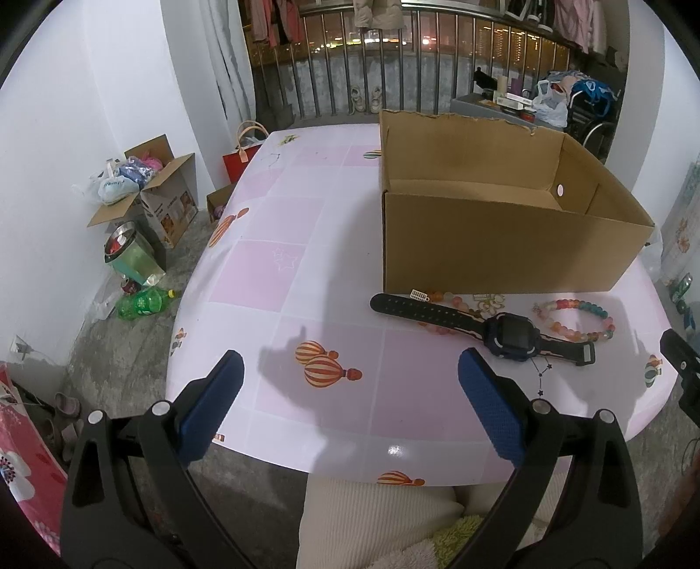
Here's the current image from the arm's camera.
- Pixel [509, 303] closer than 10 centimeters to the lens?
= No
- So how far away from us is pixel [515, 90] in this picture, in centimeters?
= 92
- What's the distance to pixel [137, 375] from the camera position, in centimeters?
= 68
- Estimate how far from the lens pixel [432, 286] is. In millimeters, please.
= 242
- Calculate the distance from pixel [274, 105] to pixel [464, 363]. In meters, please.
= 2.63
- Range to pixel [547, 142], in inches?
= 11
